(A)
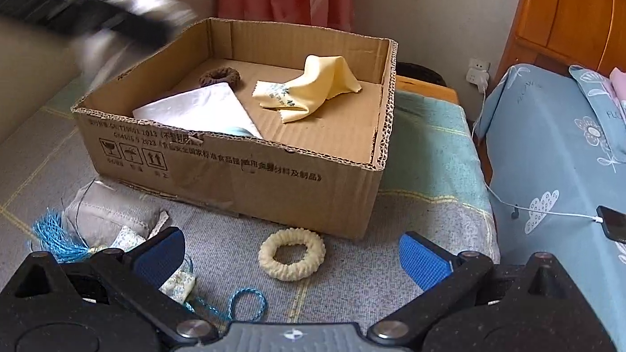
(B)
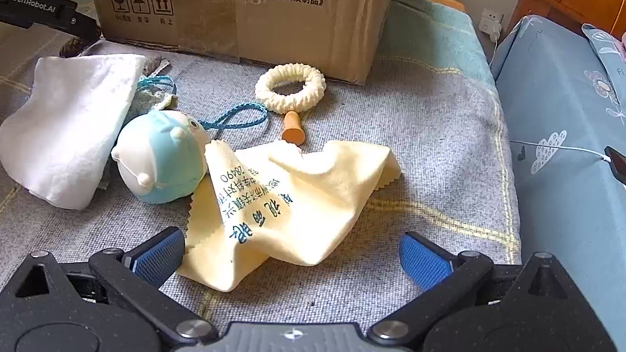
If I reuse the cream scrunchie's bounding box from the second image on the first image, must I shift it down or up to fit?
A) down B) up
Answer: A)
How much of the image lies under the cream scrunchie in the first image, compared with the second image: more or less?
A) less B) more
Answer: A)
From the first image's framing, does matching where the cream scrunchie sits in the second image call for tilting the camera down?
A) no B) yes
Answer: B)
